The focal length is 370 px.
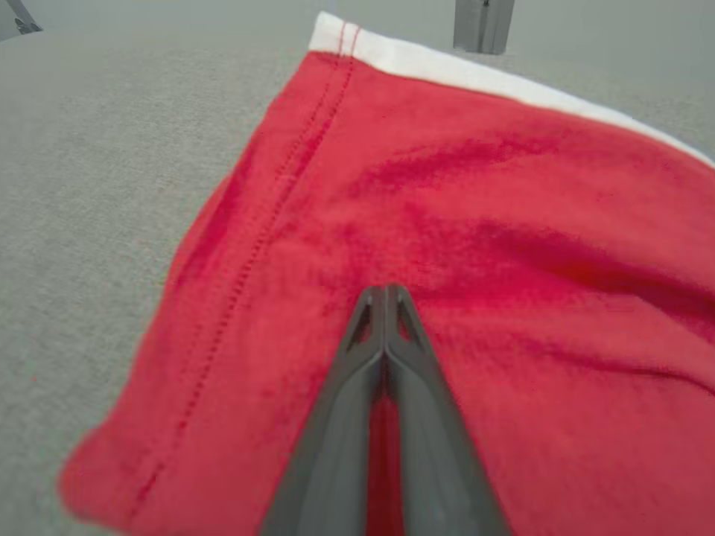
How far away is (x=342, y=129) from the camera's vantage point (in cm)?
12.2

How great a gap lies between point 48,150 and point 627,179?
0.28 m

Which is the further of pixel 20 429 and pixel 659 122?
pixel 659 122

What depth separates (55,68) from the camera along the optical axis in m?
0.29

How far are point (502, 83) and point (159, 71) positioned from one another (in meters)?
0.25

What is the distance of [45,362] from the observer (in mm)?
134

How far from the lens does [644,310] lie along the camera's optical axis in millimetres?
92

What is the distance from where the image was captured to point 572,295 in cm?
9.8

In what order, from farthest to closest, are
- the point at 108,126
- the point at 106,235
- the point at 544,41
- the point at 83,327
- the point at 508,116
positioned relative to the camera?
the point at 544,41, the point at 108,126, the point at 106,235, the point at 83,327, the point at 508,116

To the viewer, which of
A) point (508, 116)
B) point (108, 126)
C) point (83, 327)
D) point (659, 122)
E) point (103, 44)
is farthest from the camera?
point (103, 44)

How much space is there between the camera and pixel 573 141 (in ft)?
0.35

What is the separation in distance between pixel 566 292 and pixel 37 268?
0.673 feet

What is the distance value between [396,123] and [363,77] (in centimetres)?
2.4

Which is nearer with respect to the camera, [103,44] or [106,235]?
[106,235]

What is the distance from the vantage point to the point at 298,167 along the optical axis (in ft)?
0.40

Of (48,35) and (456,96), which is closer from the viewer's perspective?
(456,96)

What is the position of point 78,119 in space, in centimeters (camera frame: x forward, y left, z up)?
(23.2, 17.5, 9.4)

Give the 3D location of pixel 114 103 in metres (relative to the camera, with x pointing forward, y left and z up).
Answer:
(0.239, 0.157, 0.107)

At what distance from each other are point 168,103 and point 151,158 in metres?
0.06

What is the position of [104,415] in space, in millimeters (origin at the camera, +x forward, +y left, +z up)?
(120, 82, -48)

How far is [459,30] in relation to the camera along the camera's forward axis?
51.0 cm

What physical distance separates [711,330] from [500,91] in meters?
0.09

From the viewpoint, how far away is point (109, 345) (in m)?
0.13
